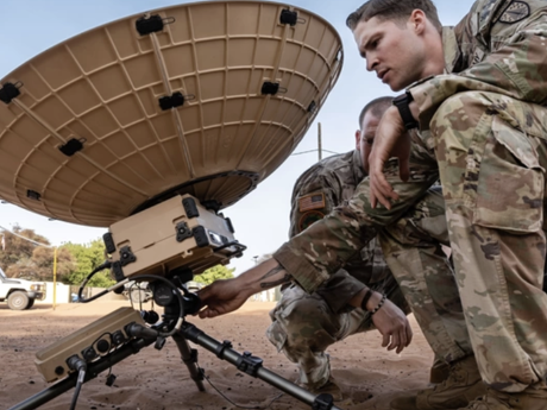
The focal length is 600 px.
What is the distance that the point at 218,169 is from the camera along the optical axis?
7.52 feet

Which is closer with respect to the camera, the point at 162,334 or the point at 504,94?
the point at 504,94

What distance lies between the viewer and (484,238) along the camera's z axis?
1.56m

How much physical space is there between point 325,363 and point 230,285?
42.6 inches

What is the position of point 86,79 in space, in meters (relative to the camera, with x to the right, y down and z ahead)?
(-0.56, -0.38, 1.89)

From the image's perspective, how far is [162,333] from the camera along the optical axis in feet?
7.36

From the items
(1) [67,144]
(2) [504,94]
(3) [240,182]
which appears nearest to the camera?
(2) [504,94]

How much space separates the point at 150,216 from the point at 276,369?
9.04ft

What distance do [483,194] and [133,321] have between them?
1.32 metres

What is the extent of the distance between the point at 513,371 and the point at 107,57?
146 centimetres

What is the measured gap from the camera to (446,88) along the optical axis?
171 cm

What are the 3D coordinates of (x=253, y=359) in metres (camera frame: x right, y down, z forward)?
(-0.07, 0.56, 2.19)

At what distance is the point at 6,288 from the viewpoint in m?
22.9

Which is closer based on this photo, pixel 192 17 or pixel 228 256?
pixel 192 17

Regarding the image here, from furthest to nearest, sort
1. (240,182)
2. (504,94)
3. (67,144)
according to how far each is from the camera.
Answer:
(240,182)
(67,144)
(504,94)

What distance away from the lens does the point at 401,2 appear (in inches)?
90.9

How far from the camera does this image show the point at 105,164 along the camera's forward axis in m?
2.14

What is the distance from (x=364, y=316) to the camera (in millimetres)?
3183

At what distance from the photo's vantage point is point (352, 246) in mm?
2289

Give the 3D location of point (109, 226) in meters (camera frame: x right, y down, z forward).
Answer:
(-0.61, 0.08, 2.34)

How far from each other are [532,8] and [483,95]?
0.48 metres

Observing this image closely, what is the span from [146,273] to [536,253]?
4.31ft

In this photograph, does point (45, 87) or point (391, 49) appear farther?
point (391, 49)
